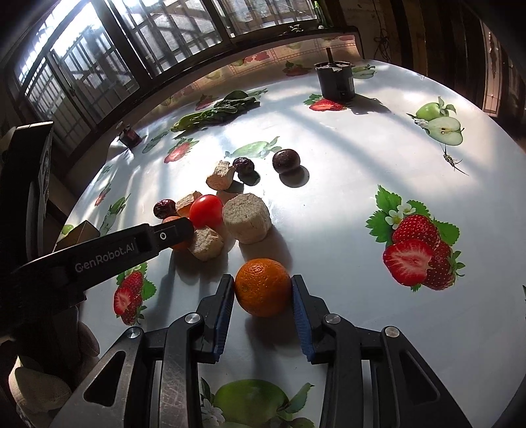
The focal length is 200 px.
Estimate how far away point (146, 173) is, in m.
0.323
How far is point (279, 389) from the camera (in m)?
0.091
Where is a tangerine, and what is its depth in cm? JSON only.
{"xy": [262, 285], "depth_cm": 10.4}
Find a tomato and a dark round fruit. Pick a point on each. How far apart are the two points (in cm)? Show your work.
Tomato: at (207, 208), depth ≈ 16.6 cm
Dark round fruit: at (285, 161), depth ≈ 17.6 cm
Gap in the image plane ≈ 8.1 cm
Depth gap = 17.6 - 16.6 = 1.0 cm
Total distance = sqrt(gap in the image plane^2 + depth gap^2) = sqrt(8.1^2 + 1.0^2) = 8.2 cm
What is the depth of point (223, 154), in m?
0.252
